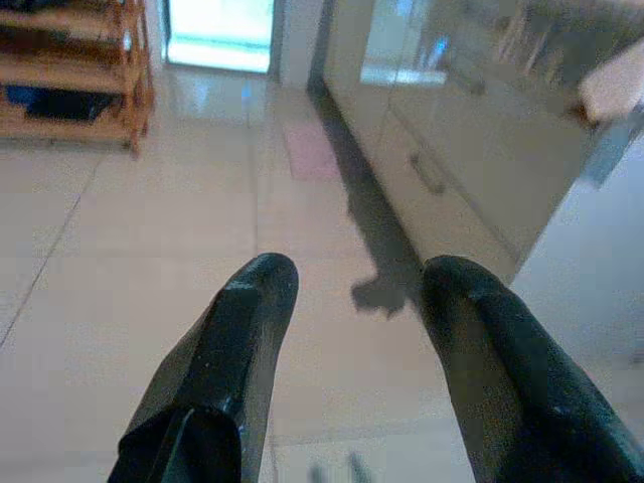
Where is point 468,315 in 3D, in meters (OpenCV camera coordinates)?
(0.027, 0.014, 0.076)

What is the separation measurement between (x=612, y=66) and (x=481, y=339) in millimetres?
609

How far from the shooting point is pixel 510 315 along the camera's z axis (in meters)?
0.069

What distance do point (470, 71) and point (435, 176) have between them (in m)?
0.272

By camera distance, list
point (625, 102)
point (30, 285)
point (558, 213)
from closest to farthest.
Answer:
point (625, 102) → point (558, 213) → point (30, 285)

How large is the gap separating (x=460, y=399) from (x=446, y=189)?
1.001 meters

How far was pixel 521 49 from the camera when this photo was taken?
29.35 inches

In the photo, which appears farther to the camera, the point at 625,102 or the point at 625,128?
the point at 625,128

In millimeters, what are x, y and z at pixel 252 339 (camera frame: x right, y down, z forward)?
(-12, 16, 65)

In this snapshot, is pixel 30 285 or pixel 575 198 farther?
pixel 30 285

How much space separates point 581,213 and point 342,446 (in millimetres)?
630

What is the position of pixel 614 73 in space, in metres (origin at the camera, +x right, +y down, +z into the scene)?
(0.365, -0.213, 0.515)

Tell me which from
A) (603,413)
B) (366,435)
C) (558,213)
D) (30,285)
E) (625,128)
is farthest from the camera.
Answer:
(30,285)

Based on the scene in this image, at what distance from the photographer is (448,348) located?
0.089 m

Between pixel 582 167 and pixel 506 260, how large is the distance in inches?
9.24

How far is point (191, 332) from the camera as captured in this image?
7.2 centimetres

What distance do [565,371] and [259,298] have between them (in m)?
0.050

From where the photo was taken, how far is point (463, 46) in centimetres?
93.7

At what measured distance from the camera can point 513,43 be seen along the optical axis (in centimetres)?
76.7

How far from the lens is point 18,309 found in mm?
919

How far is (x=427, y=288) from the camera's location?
0.331ft

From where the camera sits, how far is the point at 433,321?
9.7 centimetres

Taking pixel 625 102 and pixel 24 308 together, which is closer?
pixel 625 102
